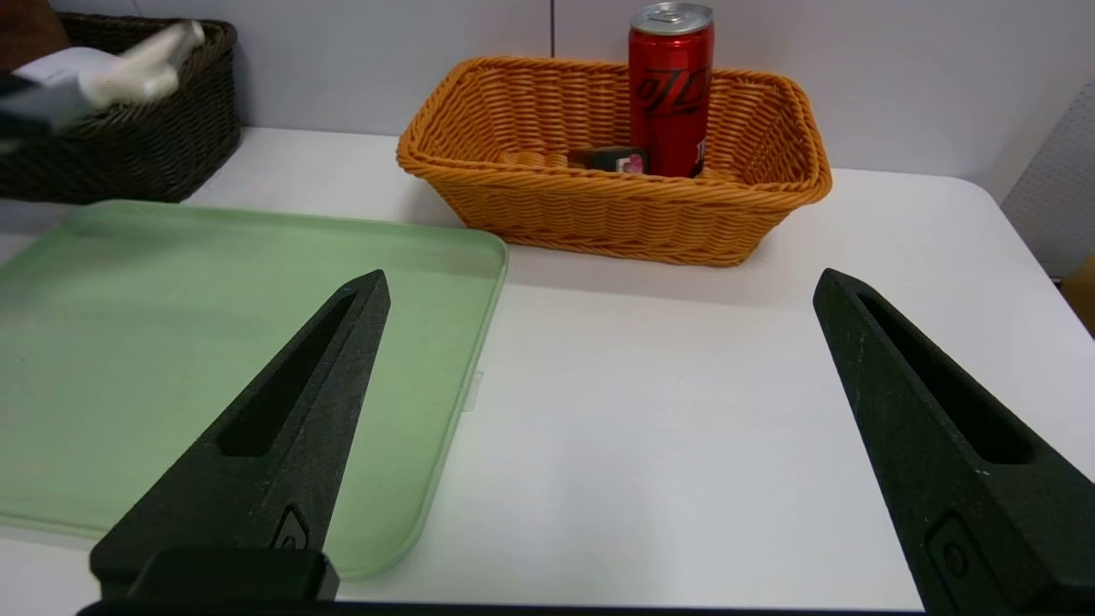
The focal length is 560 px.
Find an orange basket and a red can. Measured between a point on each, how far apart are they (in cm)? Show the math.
Orange basket: at (515, 109), depth ≈ 51.4 cm
Red can: at (671, 41), depth ≈ 34.7 cm
Gap in the image plane ≈ 11.0 cm
Depth gap = 51.4 − 34.7 = 16.7 cm
Straight-line distance = √(gap in the image plane² + depth gap²) = √(11.0² + 16.7²) = 20.0 cm
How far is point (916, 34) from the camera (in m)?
0.440
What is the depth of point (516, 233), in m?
0.433
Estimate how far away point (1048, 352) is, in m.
0.365
